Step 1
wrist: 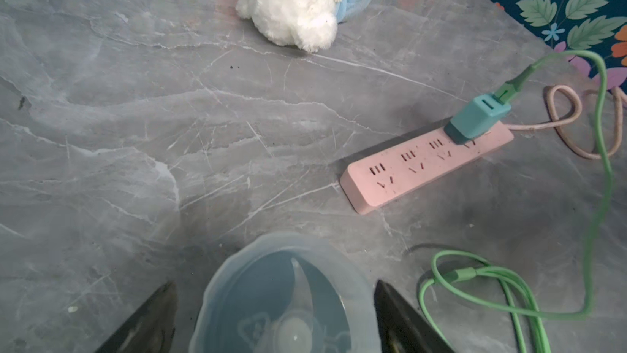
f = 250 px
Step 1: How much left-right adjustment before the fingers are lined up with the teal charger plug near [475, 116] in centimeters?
20.1 cm to the right

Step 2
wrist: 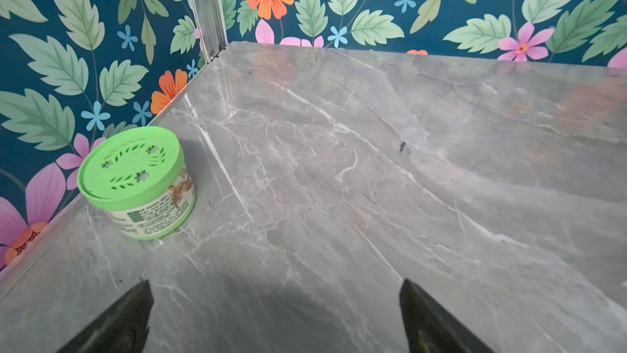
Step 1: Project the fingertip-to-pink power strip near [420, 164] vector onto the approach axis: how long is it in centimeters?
16.8 cm

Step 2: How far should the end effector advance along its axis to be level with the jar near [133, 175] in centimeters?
8.9 cm

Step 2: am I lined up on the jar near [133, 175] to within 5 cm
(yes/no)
No

